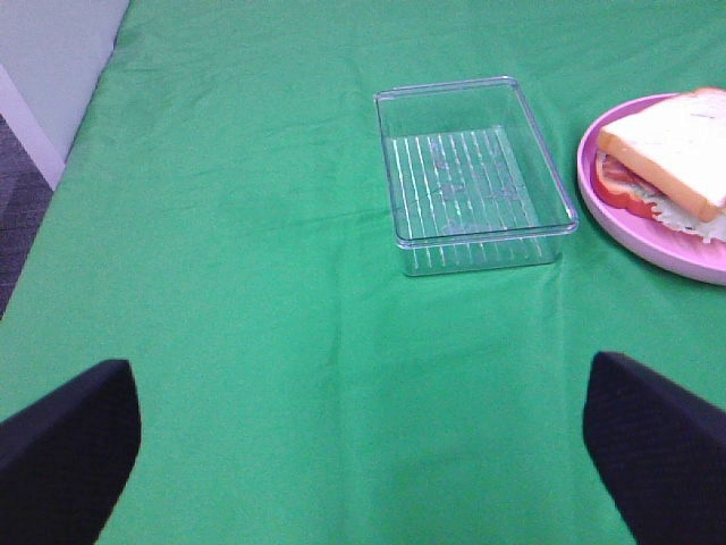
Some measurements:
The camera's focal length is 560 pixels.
Is the plate seen at (682,254) on the gripper's right or left side?
Right.
Do we move right or left to line up with the sandwich seen at (659,170)?
Right.
How far past the fingertips, in the pointing direction, is the sandwich seen at (659,170)?
31.9 centimetres.
